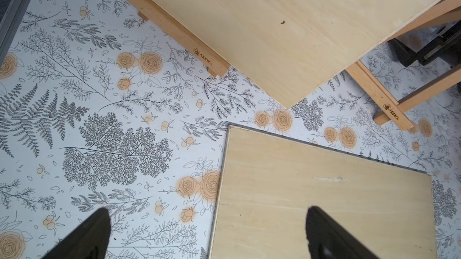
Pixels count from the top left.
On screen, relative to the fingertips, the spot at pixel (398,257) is lower.
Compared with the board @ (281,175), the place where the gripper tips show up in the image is lower.
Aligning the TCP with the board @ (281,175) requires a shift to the right.
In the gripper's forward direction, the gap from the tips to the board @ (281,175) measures 0.199m.
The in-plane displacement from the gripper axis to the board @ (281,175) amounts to 0.133m right and 0.181m down.
